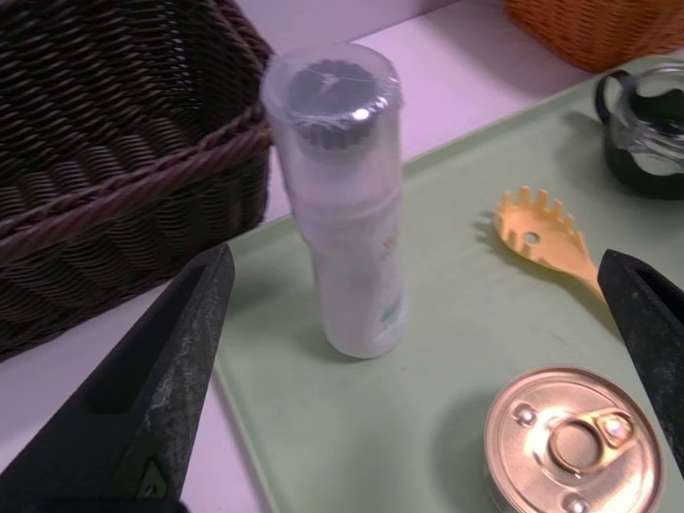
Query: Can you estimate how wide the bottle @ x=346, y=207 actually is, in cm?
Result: roughly 3.8 cm
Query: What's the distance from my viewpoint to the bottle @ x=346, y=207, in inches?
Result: 6.2 in, roughly.
